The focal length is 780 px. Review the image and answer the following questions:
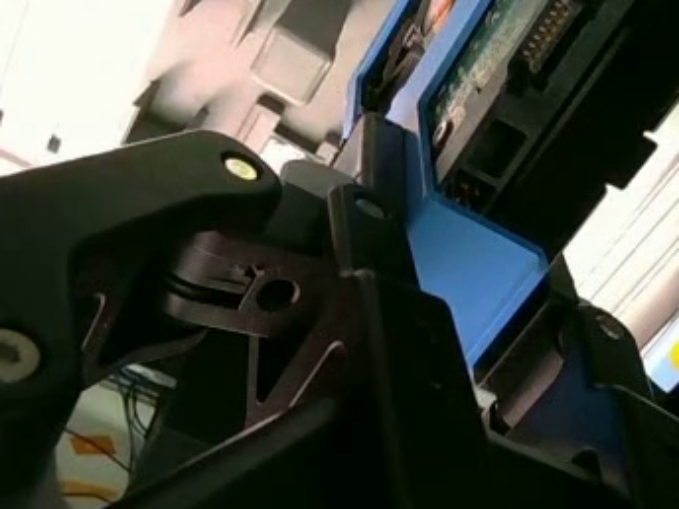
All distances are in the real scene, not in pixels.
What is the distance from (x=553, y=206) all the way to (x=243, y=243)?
0.056 meters

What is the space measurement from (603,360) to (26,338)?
0.083 metres

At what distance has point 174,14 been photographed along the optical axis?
46.5 cm

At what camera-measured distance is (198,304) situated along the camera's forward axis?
10.6 cm

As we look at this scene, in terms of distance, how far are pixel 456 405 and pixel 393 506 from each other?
18 millimetres

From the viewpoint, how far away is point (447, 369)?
0.288ft

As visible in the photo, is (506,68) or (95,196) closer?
(95,196)

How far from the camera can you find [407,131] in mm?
158

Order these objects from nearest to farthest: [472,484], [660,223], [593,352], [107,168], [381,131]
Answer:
[472,484]
[107,168]
[593,352]
[381,131]
[660,223]

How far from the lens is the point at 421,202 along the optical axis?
0.128m

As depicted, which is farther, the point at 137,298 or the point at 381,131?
the point at 381,131

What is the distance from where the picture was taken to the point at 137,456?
1.606m

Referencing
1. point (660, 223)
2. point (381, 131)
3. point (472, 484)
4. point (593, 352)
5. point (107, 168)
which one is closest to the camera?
point (472, 484)

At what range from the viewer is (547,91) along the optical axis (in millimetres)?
124

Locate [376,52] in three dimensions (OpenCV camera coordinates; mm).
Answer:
(12, -63, 243)

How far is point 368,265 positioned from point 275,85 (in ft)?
0.818

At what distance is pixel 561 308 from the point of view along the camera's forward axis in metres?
0.132

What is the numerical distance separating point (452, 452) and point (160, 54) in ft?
1.447

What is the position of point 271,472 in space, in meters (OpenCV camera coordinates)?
(-0.006, 0.021, 0.074)

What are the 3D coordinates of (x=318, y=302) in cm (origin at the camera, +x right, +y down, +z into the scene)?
(-0.3, 0.7, 11.3)

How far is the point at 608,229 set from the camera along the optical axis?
1.706ft

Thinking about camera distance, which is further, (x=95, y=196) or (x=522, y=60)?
(x=522, y=60)

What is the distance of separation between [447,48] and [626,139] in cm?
5.2
